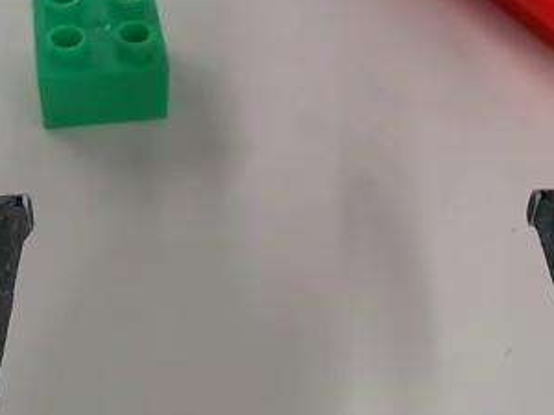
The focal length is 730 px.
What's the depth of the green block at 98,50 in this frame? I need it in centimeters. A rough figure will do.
Roughly 17 centimeters from the viewpoint.

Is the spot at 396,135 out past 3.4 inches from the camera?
Yes.

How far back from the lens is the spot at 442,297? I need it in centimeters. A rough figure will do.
That's 17 centimeters.

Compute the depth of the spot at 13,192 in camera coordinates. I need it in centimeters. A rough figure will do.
It's 17 centimeters away.

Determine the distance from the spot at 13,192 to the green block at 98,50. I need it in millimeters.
39 millimeters

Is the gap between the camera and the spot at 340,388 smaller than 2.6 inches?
No.

